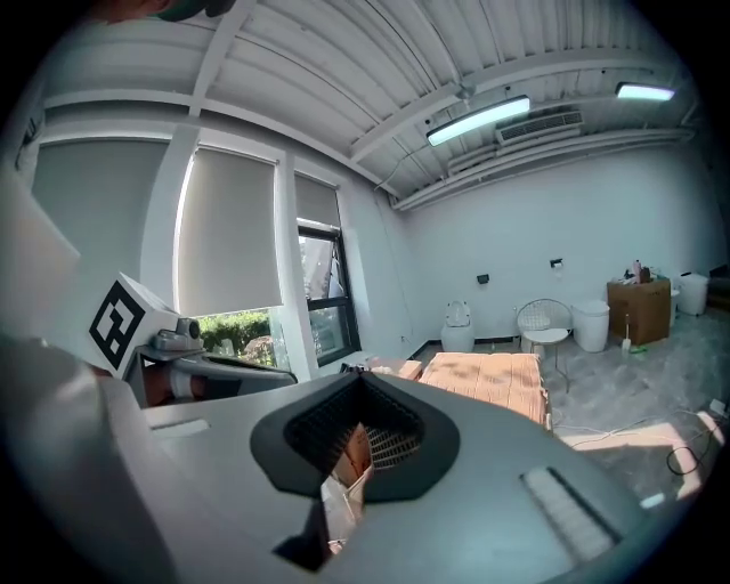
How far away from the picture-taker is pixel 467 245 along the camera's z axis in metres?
2.460

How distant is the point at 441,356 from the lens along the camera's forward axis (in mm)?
857

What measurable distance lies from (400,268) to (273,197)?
197.0cm

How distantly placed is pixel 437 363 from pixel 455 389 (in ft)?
0.706

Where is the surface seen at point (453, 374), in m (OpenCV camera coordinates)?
(0.396, 0.369, 0.662)

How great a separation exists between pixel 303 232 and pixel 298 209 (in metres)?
0.250

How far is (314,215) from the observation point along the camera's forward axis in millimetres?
1804

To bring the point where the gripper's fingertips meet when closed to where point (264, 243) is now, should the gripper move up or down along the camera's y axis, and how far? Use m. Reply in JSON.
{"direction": "up", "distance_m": 0.452}

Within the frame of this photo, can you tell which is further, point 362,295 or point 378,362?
point 362,295

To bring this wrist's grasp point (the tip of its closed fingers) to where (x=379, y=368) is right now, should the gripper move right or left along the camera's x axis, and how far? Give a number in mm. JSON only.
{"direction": "right", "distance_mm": 102}

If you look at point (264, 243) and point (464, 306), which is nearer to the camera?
point (264, 243)

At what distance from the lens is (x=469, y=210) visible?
237.2 centimetres

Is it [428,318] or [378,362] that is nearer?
[378,362]

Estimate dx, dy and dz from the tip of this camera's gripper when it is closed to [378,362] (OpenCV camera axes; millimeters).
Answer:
(117, 473, 1102)

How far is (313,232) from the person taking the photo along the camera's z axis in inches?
73.24

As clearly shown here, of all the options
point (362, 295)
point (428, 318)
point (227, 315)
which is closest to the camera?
point (227, 315)

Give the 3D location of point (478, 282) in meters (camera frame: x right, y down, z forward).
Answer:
(1.763, -0.124, 2.352)

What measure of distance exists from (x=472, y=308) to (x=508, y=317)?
560mm

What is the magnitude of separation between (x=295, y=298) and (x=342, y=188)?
5.284 ft

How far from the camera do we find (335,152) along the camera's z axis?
5.322ft

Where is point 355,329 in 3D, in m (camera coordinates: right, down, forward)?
(-0.094, 0.469, 2.061)

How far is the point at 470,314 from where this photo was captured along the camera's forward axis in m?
2.239

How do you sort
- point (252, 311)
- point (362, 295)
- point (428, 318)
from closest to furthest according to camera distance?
point (252, 311) → point (362, 295) → point (428, 318)

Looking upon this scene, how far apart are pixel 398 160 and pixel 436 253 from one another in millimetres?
1601

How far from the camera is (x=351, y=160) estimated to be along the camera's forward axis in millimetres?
1793

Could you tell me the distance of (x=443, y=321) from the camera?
2.797 m

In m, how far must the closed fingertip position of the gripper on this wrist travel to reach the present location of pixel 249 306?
1.368
